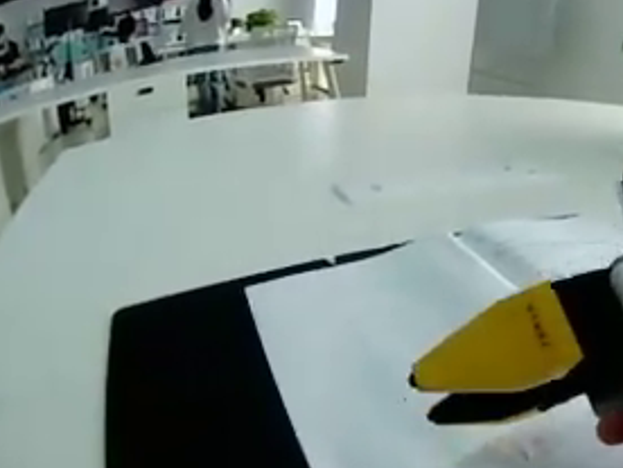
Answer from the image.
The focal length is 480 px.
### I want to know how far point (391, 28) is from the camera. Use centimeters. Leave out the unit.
270

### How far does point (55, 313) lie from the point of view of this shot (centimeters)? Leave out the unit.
37

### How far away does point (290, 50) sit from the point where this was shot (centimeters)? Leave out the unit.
283

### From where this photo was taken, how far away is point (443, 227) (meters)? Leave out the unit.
0.45

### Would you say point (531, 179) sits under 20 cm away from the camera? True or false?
false

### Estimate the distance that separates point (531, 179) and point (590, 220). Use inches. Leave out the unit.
5

